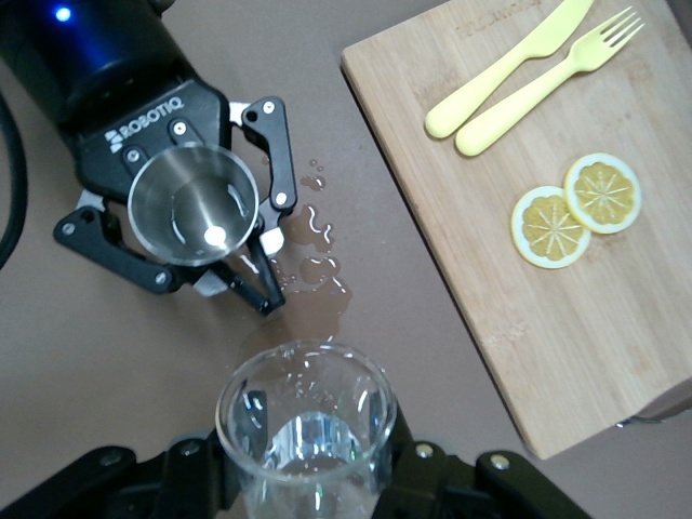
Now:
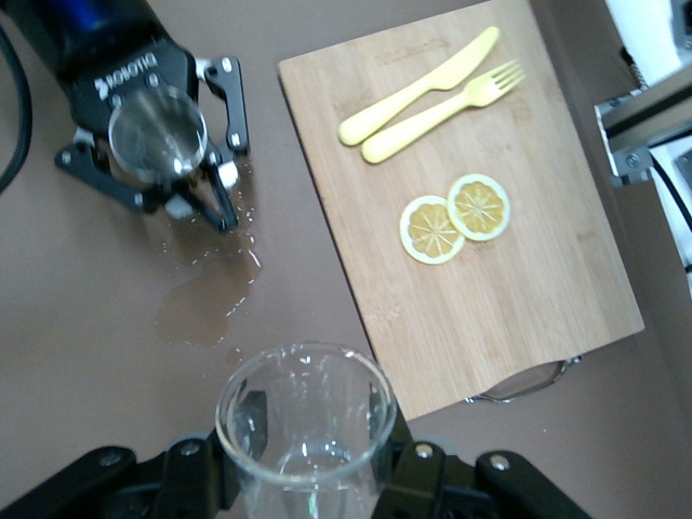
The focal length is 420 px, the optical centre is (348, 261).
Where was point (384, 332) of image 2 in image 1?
[508, 356]
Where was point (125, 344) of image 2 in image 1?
[204, 404]
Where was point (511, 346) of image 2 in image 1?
[662, 355]
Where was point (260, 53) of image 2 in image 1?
[315, 43]
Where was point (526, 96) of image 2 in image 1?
[642, 51]
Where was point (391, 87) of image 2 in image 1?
[480, 62]
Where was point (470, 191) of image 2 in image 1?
[591, 175]
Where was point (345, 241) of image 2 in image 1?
[448, 253]
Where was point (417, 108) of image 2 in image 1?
[514, 84]
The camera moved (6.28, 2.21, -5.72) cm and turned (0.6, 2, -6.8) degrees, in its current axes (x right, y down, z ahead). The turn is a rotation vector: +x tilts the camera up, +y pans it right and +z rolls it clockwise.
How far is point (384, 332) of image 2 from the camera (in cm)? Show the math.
Same point in image 1: (508, 356)
Lens distortion: small
With the camera's turn undone = (508, 356) rotated by (-0.6, -2, 6.8) degrees = (479, 377)
Parallax in x = 479 - 384 = 95 px
Pixels from centre = 479 - 348 = 131 px
Depth = (focal length * move right - pixels from centre * move ahead) / parallax = (420 * 6.28 - 131 * (-5.72)) / 95 = (2637.6 - (-749.32)) / 95 = 3386.92 / 95 = 35.7 cm
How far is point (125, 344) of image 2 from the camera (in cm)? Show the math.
Same point in image 1: (204, 404)
Lens distortion: small
With the camera's turn undone = (204, 404) rotated by (-0.6, -2, 6.8) degrees = (170, 392)
Parallax in y = 392 - 344 = 48 px
Pixels from centre = 392 - 261 = 131 px
Depth = (focal length * move down - pixels from centre * move ahead) / parallax = (420 * 2.21 - 131 * (-5.72)) / 48 = (928.2 - (-749.32)) / 48 = 1677.52 / 48 = 34.9 cm
